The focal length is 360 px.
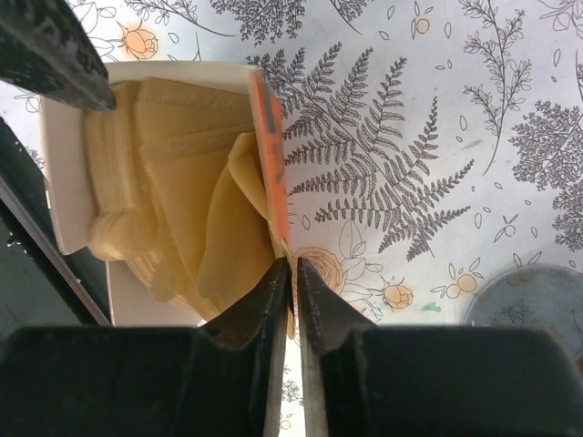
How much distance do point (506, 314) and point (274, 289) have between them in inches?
7.47

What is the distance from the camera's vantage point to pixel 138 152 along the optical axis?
12.6 centimetres

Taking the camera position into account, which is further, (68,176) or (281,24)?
(281,24)

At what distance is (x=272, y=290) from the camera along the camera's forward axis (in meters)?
0.111

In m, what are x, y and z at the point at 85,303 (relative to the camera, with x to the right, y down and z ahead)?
(-0.150, 0.058, 0.253)

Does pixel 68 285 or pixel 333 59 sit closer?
pixel 333 59

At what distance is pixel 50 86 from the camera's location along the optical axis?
61mm

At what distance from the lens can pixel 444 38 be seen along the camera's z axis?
197 mm

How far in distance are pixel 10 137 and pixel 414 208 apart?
258mm

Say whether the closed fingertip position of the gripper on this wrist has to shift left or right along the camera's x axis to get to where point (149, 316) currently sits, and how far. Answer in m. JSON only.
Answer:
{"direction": "left", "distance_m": 0.062}

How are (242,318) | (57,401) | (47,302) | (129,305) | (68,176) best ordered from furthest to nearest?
1. (47,302)
2. (129,305)
3. (68,176)
4. (242,318)
5. (57,401)

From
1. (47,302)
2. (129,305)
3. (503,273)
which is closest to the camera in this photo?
(129,305)

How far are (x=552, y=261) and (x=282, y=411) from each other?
206 millimetres

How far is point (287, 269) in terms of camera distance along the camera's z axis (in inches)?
5.41

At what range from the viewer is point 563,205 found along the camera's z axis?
214mm

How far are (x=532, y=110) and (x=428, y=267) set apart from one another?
0.357 feet

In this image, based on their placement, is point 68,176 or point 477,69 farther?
point 477,69

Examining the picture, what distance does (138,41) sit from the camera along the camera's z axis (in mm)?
206

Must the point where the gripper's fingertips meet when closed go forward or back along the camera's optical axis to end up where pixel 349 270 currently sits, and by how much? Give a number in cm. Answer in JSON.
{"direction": "forward", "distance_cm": 8.1}

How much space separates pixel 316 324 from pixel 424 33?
186 mm

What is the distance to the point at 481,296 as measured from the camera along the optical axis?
229mm

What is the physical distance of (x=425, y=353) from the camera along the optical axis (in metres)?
0.033

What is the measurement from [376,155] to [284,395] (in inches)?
6.96

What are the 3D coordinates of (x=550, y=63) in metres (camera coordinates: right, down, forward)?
(0.143, -0.089, 0.197)

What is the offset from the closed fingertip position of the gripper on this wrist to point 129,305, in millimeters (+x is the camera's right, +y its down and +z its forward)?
(-68, 16, 1)

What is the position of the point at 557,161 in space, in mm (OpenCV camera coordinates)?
(155, -36, 209)

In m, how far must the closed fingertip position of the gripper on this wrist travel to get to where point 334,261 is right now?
0.084
